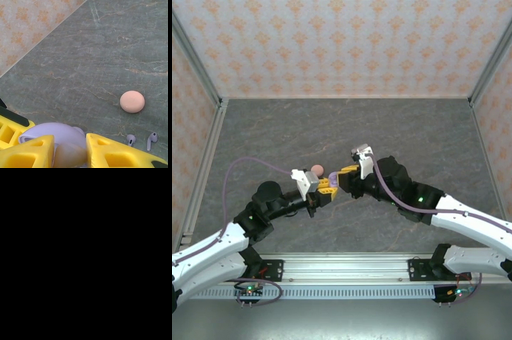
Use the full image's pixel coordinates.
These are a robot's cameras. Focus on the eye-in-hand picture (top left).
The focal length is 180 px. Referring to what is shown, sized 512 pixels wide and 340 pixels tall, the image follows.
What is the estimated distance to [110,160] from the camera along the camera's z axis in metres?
0.07

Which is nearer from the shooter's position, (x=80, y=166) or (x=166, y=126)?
(x=80, y=166)

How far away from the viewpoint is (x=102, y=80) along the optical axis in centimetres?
45.1

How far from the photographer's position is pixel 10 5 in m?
0.60

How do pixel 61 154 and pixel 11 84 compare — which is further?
pixel 11 84

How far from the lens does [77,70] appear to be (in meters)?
0.50

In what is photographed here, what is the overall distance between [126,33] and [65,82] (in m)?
0.24

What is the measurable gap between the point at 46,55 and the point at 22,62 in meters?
0.10

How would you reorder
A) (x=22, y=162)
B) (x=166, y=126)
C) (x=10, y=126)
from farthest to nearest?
(x=166, y=126), (x=10, y=126), (x=22, y=162)

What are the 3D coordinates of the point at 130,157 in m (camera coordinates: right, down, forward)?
(0.018, 0.029, 0.072)

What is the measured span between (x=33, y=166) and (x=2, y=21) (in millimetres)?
659

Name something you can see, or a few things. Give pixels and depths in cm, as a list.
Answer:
- round pink disc (132, 101): 37.0 cm
- grey marbled table (140, 37): 50.4 cm

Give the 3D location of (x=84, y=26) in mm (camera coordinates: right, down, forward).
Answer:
(-1, -209, 626)

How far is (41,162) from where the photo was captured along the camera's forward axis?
0.208ft

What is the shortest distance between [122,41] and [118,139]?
29.0 cm

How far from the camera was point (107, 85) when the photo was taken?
0.44m

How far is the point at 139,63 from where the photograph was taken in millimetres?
450

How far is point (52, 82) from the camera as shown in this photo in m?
0.50
